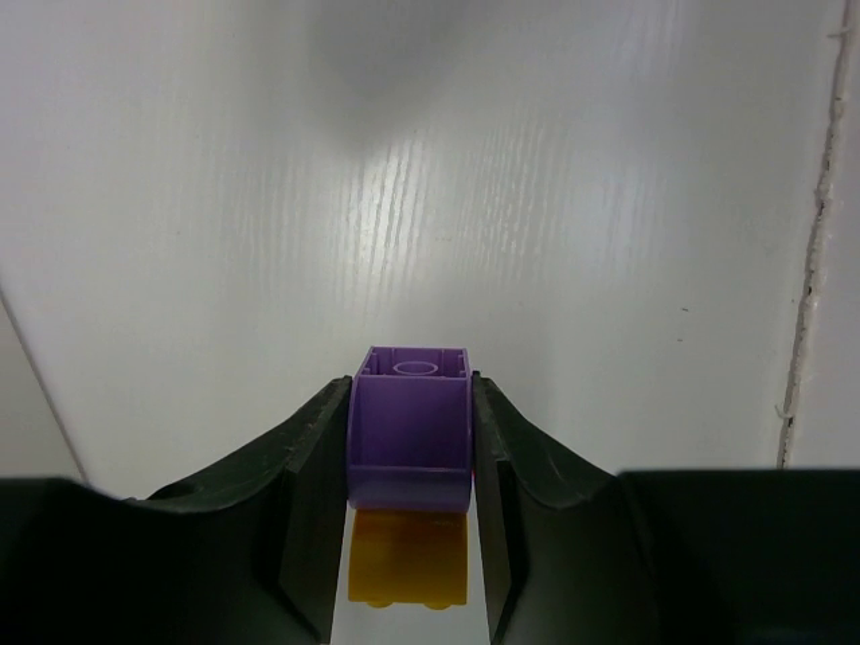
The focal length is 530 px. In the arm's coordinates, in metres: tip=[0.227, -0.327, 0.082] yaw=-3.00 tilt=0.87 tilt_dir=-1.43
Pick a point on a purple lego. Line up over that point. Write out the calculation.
Purple lego: at (410, 437)
Where the gripper would land: (411, 388)
Offset right in the image ≈ 0.001 m
Offset up in the image ≈ -0.010 m
Image right, in the arm's axes = (cos(yaw), sin(yaw)) = (cos(-3.00), sin(-3.00)) = (-0.990, -0.141)
Image up, in the arm's axes = (-sin(yaw), cos(yaw)) = (0.141, -0.990)
Move = offset right * image right + offset up * image up = 0.001 * (-0.990, -0.141) + (-0.010) * (0.141, -0.990) = (-0.002, 0.010) m
Target = tip + move = (0.227, -0.327) + (-0.002, 0.010) = (0.225, -0.317) m
Length of the move = sqrt((-0.002)^2 + 0.010^2) = 0.010 m
Lined up before moving (within 0.02 m)? 0.010 < 0.02, so yes
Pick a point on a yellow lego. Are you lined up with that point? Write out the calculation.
Yellow lego: at (407, 558)
Where the gripper would land: (411, 388)
Offset right in the image ≈ -0.001 m
Offset up in the image ≈ -0.041 m
Image right, in the arm's axes = (cos(yaw), sin(yaw)) = (cos(-3.00), sin(-3.00)) = (-0.990, -0.141)
Image up, in the arm's axes = (-sin(yaw), cos(yaw)) = (0.141, -0.990)
Move = offset right * image right + offset up * image up = -0.001 * (-0.990, -0.141) + (-0.041) * (0.141, -0.990) = (-0.005, 0.041) m
Target = tip + move = (0.227, -0.327) + (-0.005, 0.041) = (0.222, -0.286) m
Length of the move = sqrt((-0.005)^2 + 0.041^2) = 0.041 m
Lined up (within 0.02 m)? 0.041 >= 0.02, so no
